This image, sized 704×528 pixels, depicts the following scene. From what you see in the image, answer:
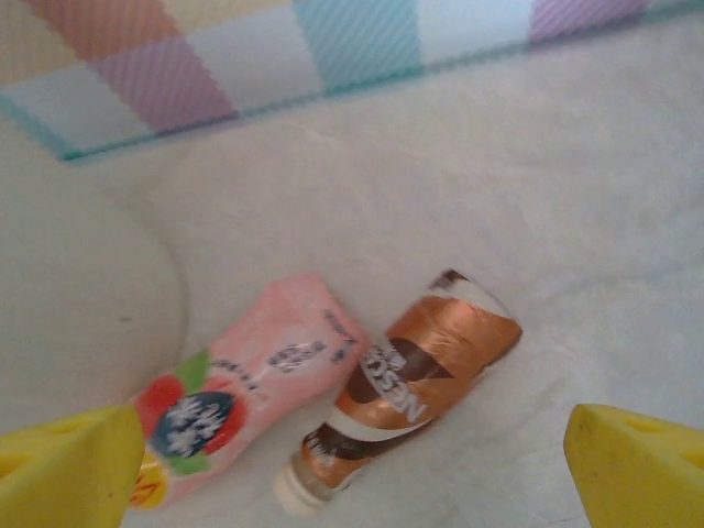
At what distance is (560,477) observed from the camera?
0.24 metres

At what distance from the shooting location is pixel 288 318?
242 mm

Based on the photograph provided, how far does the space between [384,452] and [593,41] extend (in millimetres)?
342

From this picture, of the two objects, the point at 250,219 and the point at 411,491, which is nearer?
the point at 411,491

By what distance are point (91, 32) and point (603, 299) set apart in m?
0.40

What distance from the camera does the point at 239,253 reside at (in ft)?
1.11

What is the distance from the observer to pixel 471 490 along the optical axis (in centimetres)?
24.6

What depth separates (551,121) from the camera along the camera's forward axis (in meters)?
0.31

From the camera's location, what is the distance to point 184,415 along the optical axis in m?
0.24

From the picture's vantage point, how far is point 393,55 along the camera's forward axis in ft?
1.18

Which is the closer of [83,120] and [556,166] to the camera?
[556,166]

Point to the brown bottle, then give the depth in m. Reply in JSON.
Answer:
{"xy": [435, 356], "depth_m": 0.217}

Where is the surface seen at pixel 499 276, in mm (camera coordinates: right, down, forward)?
(101, 7, 285)

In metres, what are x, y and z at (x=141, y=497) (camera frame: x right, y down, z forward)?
(-0.113, 0.127, 0.235)

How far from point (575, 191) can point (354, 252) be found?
157 millimetres

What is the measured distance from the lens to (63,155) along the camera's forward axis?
1.394ft

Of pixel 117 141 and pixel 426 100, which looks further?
pixel 117 141

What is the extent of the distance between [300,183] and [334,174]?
29mm
